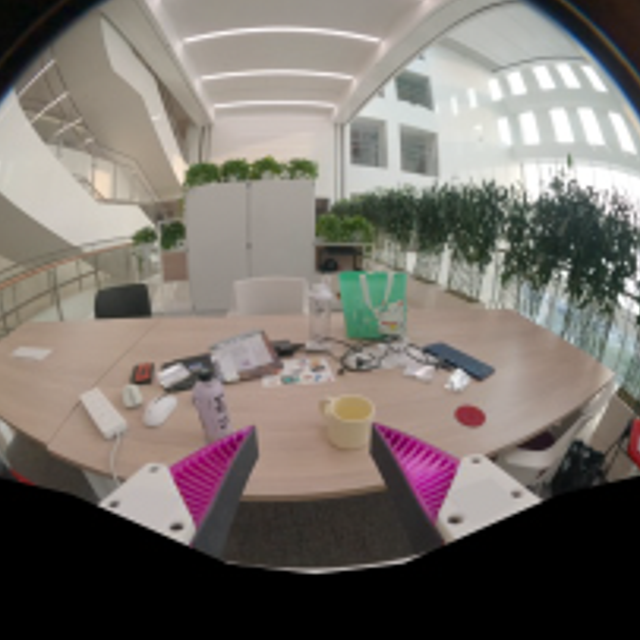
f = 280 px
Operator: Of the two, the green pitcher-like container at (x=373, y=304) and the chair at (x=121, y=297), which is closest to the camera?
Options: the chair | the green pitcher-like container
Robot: the green pitcher-like container
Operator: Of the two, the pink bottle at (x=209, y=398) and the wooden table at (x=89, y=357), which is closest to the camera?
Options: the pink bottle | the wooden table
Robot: the pink bottle
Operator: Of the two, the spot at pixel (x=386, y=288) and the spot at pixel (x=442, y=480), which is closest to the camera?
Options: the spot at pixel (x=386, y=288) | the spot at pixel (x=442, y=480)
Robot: the spot at pixel (x=442, y=480)
